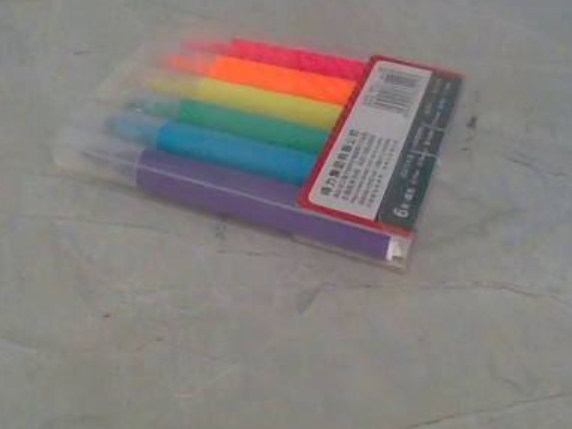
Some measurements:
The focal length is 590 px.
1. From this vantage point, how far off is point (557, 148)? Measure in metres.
0.232 metres
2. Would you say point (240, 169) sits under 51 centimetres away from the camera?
yes
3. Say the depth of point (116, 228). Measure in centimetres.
20.4 centimetres
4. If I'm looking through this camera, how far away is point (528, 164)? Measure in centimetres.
22.5 centimetres
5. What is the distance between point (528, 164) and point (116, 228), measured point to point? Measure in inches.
6.1 inches
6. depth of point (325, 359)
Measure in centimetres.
16.9 centimetres
